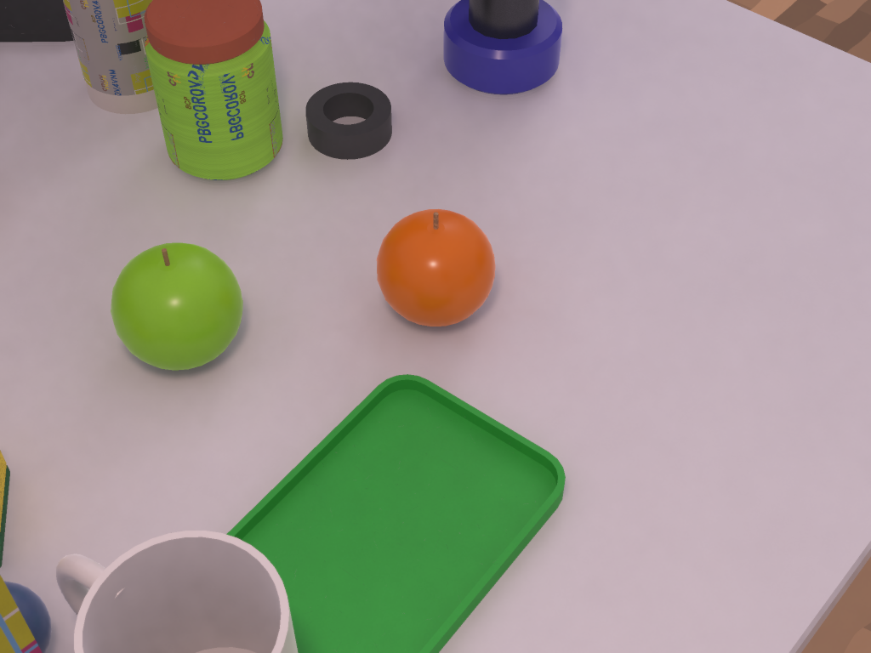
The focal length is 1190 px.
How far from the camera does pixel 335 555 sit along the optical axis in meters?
0.558

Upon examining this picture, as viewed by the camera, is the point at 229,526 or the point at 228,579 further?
the point at 229,526

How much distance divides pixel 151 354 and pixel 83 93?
27.1 cm

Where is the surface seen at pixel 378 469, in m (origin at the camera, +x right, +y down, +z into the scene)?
(-0.028, 0.071, 0.590)

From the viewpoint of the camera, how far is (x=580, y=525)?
572mm

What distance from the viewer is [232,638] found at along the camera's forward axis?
1.705ft

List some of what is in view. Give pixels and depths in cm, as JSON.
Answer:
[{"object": "jar", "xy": [214, 85], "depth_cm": 67.6}]

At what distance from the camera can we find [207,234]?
0.705 meters

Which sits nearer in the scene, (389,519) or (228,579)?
(228,579)

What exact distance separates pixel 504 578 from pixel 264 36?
0.343 m

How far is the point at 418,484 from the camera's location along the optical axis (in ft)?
1.916

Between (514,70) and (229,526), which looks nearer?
(229,526)

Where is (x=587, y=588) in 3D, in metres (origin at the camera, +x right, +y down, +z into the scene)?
(0.070, 0.121, 0.549)

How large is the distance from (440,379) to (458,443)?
0.045m

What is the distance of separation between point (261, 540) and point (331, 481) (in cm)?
4.5

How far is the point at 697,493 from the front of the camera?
584mm

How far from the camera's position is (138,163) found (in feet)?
2.450

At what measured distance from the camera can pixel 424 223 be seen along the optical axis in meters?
0.626
